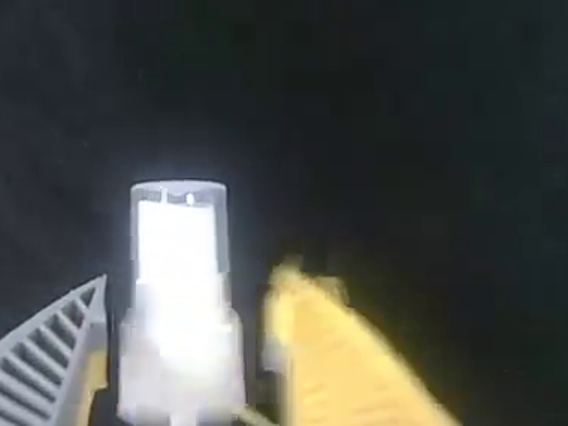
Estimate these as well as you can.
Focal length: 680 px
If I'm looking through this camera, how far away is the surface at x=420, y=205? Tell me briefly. Looks like 0.190 meters.
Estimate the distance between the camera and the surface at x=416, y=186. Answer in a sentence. It's roughly 0.190 meters from the lens.
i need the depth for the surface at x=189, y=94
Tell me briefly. 0.179 meters, roughly.
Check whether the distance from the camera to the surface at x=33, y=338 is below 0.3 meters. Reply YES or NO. YES
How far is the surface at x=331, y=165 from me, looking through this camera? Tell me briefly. Roughly 0.185 meters from the viewpoint.
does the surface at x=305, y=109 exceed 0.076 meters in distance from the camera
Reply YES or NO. YES
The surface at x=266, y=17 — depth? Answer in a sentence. That's 0.182 meters.
